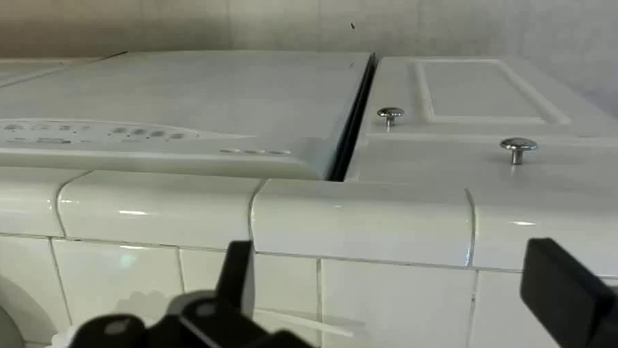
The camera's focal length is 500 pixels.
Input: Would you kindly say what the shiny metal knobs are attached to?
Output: The white cabinet front
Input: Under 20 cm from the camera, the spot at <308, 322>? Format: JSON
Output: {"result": false}
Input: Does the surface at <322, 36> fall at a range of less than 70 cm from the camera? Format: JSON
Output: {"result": false}
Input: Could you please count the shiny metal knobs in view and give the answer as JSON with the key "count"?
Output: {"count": 2}
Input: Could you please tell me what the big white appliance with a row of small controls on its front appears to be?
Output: It appears to be a dishwasher.
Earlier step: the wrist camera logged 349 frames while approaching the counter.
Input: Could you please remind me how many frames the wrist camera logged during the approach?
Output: 349 frames
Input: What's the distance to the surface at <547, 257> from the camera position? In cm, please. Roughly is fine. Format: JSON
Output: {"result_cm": 14}
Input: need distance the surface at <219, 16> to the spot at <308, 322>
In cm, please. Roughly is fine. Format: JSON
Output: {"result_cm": 104}
